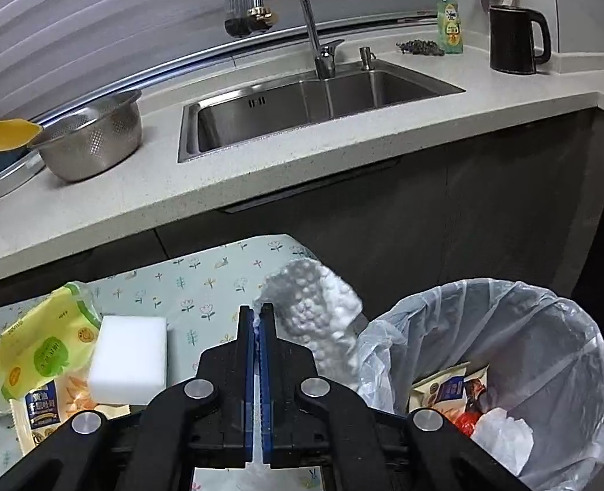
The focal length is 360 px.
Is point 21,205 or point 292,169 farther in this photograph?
point 21,205

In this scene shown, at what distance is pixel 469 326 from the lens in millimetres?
373

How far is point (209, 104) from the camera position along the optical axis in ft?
2.874

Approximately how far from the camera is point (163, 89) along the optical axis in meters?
0.900

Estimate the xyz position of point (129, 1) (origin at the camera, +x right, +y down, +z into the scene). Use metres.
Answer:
(-0.456, -0.677, 0.744)

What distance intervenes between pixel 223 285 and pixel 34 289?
368mm

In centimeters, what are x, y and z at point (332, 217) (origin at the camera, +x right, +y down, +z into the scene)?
(5.0, -4.5, 58.8)

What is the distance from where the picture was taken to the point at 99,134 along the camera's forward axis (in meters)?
0.575

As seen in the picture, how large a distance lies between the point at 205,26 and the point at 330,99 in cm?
41.7

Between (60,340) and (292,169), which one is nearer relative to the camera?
(60,340)

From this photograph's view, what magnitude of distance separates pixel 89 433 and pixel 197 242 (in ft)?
1.635

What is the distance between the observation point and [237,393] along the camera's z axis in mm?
82

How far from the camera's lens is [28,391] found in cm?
26.7

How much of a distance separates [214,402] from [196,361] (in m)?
0.283

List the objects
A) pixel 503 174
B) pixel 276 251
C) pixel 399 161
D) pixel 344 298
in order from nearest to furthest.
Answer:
pixel 344 298, pixel 276 251, pixel 399 161, pixel 503 174

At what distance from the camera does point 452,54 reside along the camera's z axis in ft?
2.937

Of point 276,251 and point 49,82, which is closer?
point 276,251

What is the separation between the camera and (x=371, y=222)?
619 millimetres

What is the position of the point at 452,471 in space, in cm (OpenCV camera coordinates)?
(3.1, 4.4, 5.6)

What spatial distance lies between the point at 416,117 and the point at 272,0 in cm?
64.5

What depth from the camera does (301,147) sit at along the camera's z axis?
52.9 centimetres

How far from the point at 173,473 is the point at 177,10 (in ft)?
3.517

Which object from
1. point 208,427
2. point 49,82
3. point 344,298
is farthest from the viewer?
point 49,82
